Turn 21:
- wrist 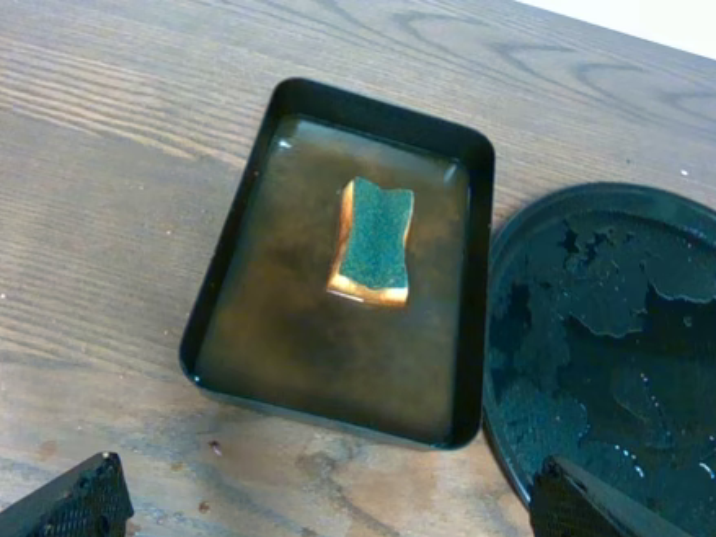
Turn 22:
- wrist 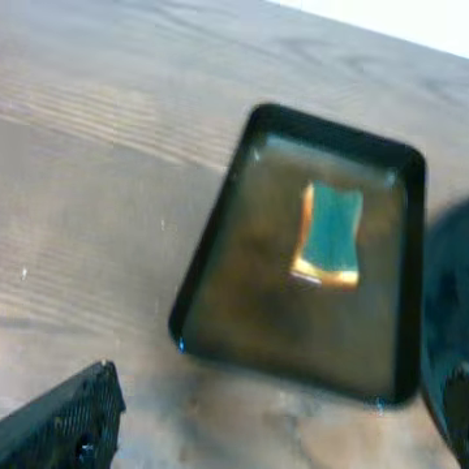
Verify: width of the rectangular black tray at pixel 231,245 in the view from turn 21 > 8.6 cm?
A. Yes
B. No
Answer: A. Yes
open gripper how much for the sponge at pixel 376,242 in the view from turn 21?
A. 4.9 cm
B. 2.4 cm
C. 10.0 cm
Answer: A. 4.9 cm
